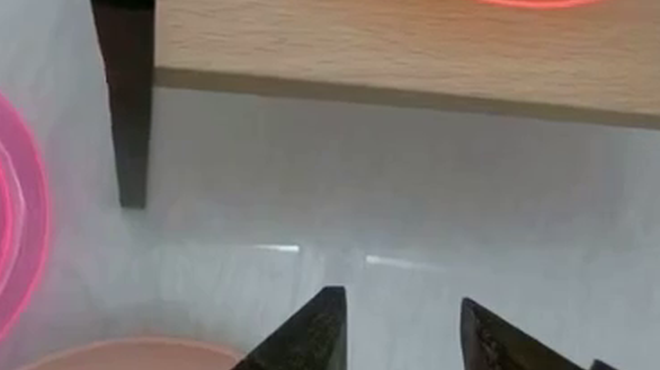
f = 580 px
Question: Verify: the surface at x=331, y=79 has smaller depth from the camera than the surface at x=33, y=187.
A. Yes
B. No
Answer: A. Yes

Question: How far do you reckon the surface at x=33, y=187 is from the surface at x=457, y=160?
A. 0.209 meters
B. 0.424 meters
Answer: A. 0.209 meters

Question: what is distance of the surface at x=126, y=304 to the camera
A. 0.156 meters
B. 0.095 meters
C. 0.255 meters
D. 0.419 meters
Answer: C. 0.255 meters

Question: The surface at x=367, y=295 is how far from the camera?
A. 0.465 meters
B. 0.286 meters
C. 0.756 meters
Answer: B. 0.286 meters

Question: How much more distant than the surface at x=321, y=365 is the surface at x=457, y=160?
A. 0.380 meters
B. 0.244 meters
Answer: B. 0.244 meters

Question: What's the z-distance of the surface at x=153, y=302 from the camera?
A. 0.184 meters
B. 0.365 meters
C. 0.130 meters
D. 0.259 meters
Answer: D. 0.259 meters

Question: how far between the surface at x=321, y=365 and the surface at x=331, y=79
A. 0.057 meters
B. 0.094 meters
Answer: B. 0.094 meters

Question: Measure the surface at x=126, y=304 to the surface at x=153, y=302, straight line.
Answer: 0.011 meters

